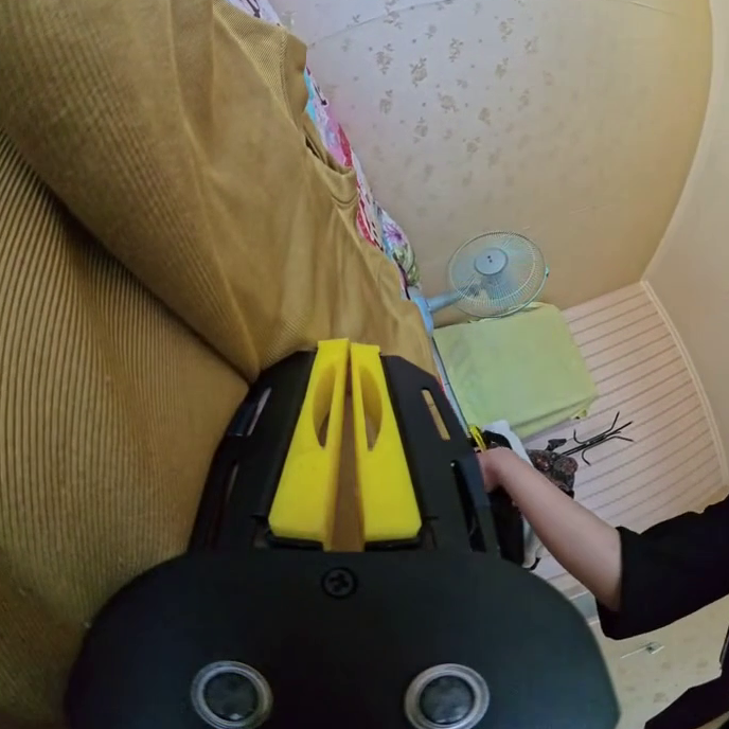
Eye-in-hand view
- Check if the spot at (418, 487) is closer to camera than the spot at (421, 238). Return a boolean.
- true
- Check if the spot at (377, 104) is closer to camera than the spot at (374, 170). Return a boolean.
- true
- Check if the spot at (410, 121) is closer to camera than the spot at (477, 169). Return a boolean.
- true
